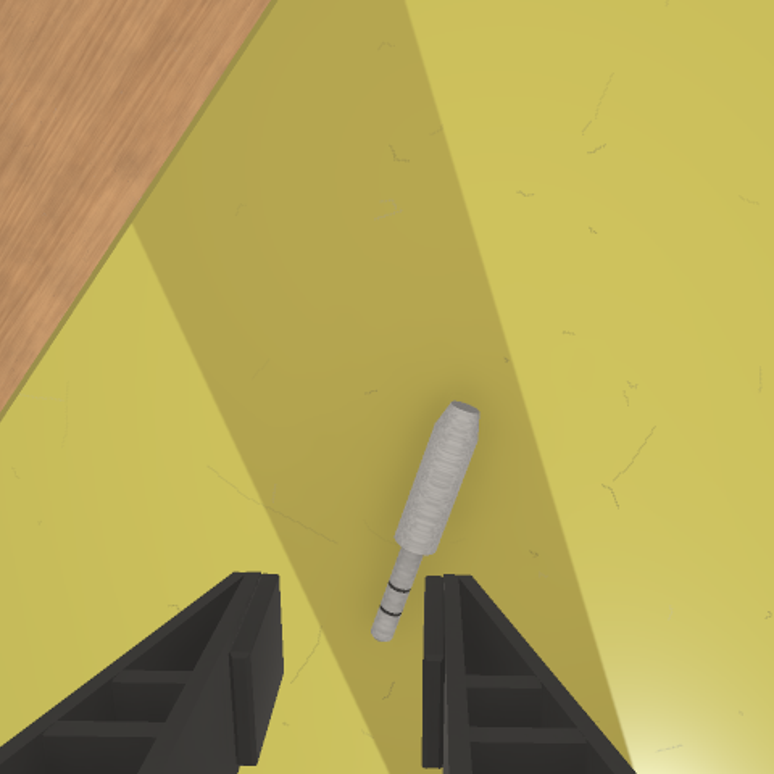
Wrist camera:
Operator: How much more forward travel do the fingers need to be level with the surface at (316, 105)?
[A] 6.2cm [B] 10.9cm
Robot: [B]
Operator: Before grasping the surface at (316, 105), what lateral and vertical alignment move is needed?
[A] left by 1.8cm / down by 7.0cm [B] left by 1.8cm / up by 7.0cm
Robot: [B]
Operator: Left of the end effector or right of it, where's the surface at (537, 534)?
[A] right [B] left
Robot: [A]
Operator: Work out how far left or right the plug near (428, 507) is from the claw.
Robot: Right by 0.9cm.
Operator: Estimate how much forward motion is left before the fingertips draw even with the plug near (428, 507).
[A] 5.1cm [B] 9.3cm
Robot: [B]
